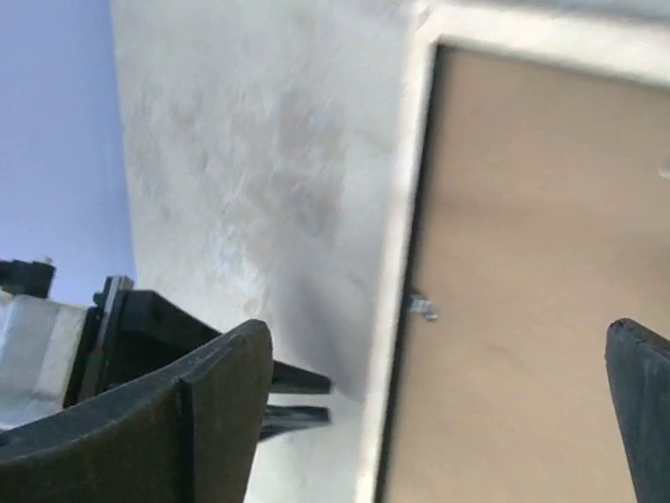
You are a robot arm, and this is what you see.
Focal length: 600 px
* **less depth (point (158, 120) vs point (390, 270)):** Point (390, 270).
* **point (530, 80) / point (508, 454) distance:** 15.5 cm.
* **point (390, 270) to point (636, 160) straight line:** 13.4 cm.
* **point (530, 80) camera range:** 21.6 cm.
